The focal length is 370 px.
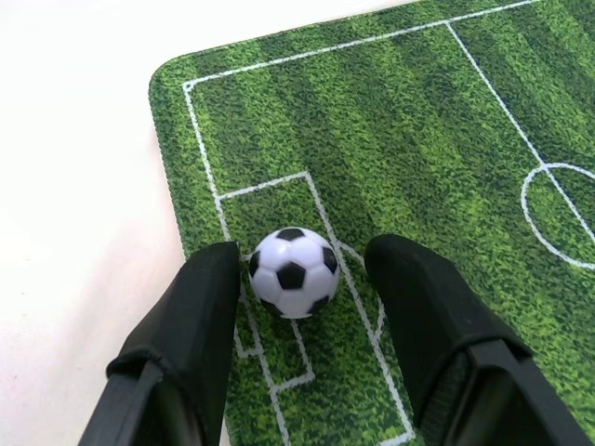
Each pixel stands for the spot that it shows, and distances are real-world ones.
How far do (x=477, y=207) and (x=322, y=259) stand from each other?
0.204 ft

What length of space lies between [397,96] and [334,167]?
39 millimetres

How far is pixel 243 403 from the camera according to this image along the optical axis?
0.312 feet

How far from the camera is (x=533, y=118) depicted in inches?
5.23

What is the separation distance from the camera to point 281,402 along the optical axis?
95mm

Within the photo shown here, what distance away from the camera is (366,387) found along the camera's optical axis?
9.7cm

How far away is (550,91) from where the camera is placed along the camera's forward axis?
0.138 meters

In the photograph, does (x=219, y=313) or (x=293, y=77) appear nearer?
(x=219, y=313)

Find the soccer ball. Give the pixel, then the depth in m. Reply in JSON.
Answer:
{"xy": [293, 274], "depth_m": 0.088}

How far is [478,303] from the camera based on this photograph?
2.57 inches

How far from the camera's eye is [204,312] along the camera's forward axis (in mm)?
66

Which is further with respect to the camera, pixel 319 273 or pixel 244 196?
pixel 244 196

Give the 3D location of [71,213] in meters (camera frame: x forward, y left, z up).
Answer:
(0.127, 0.077, 0.003)

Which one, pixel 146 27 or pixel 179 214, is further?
pixel 146 27

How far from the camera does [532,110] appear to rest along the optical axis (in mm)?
134

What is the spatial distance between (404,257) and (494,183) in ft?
0.208

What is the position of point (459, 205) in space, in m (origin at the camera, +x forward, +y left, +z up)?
(0.119, -0.054, 0.005)

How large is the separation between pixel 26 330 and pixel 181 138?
0.077m
